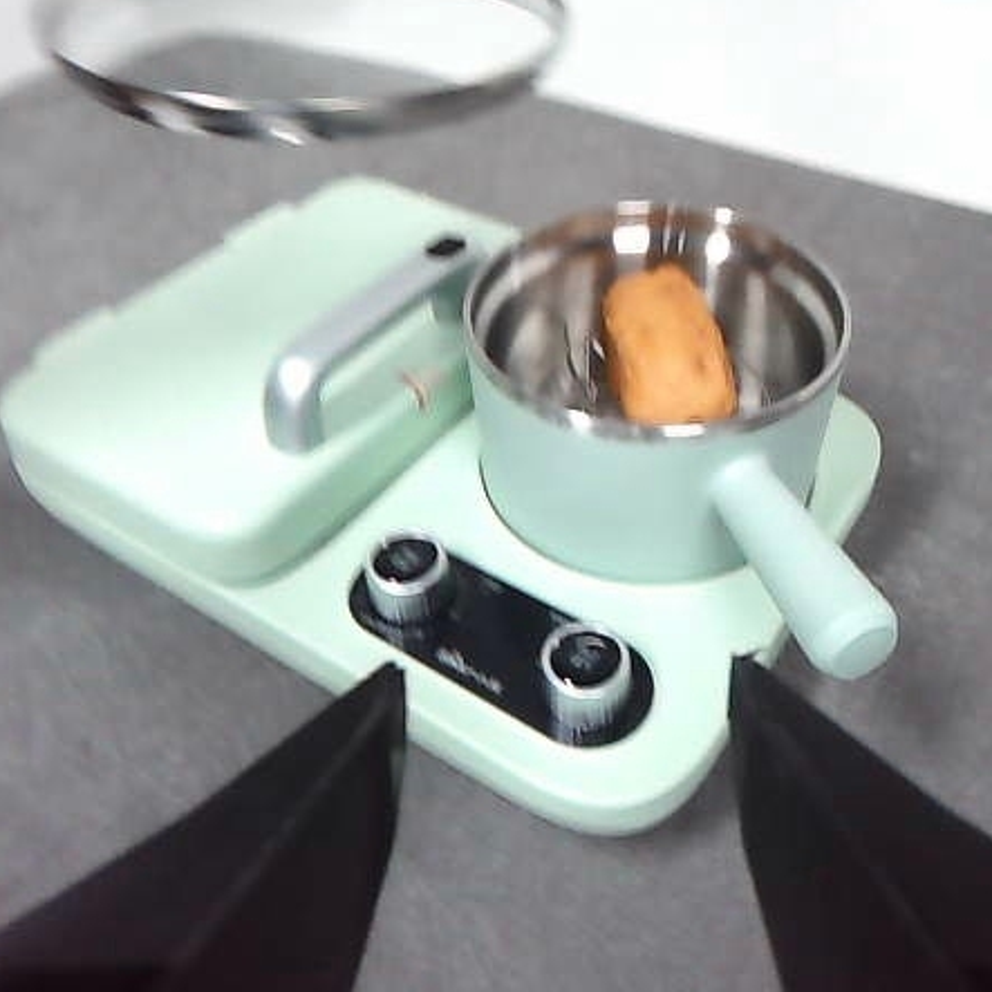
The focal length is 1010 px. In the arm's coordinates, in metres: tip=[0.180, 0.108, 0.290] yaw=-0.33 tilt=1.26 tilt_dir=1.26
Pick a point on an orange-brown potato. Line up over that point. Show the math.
Orange-brown potato: at (668, 363)
Spot straight below the gripper: below the picture
Error right in the picture ≈ 0.034 m
Error up in the picture ≈ 0.252 m
Picture right, in the arm's axes = (cos(yaw), sin(yaw)) = (cos(-0.33), sin(-0.33)) = (0.946, -0.324)
Picture up, in the arm's axes = (-sin(yaw), cos(yaw)) = (0.324, 0.946)
Move = error right · picture right + error up · picture up = 0.034 · (0.946, -0.324) + 0.252 · (0.324, 0.946) = (0.114, 0.227) m
New position = tip + move = (0.180, 0.108) + (0.114, 0.227) = (0.294, 0.335) m
Length of the move = √(0.114² + 0.227²) = 0.254 m
Lined up to begin with (within 0.02 m)? 0.254 ≥ 0.02, so no
